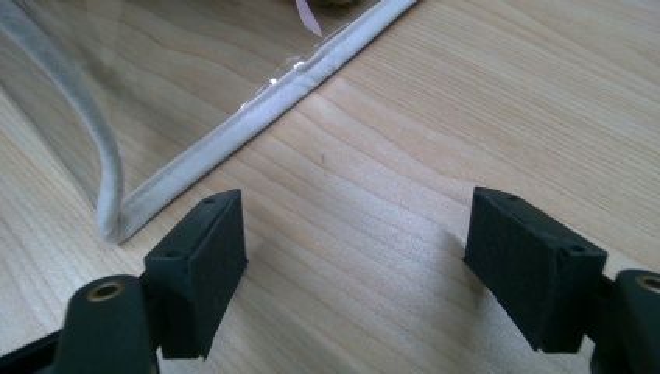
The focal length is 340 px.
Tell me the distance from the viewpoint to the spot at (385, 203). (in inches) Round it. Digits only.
5
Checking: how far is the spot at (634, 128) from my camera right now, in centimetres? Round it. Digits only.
13
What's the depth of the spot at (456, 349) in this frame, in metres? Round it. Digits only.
0.09
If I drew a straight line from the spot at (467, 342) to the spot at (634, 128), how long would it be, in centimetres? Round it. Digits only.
11
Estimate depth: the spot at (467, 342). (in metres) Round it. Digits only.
0.09
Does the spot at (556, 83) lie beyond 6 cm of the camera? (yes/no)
yes
